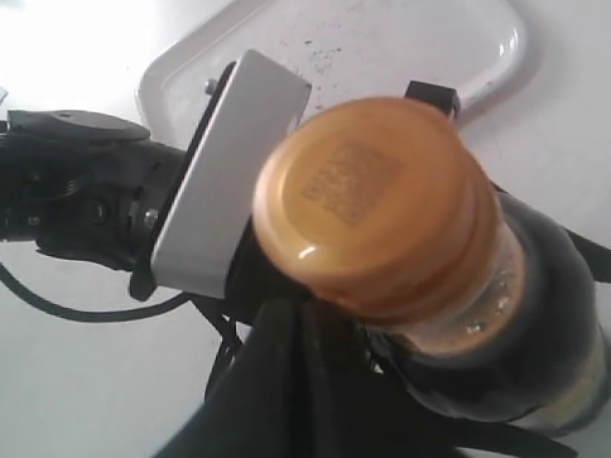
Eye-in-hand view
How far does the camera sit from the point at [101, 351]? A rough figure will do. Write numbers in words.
Four hundred thirty-nine millimetres
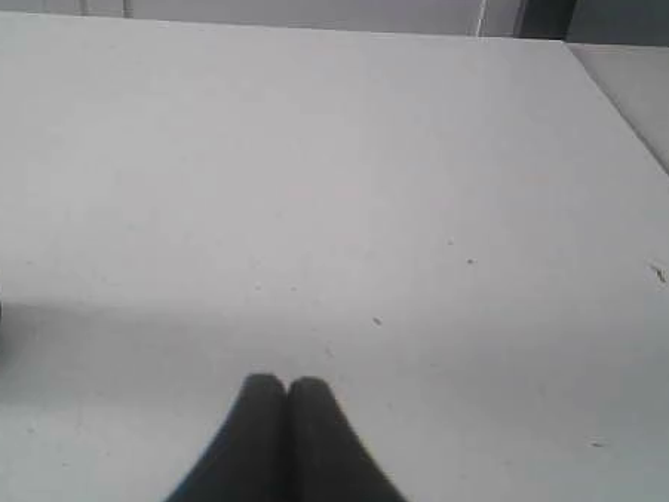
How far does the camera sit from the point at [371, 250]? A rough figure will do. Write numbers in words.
Four hundred fourteen millimetres
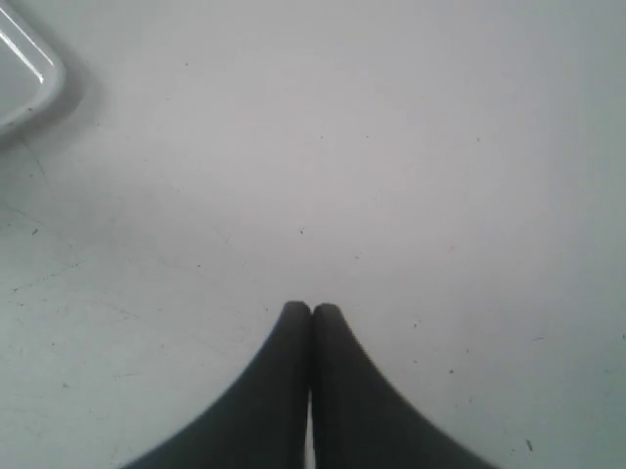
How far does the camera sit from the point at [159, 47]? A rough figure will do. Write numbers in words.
Three hundred twenty-two millimetres
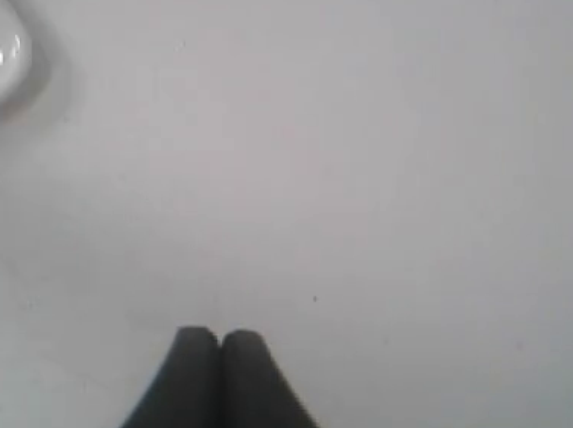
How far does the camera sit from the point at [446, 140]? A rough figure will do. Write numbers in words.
Three hundred fifty-two millimetres
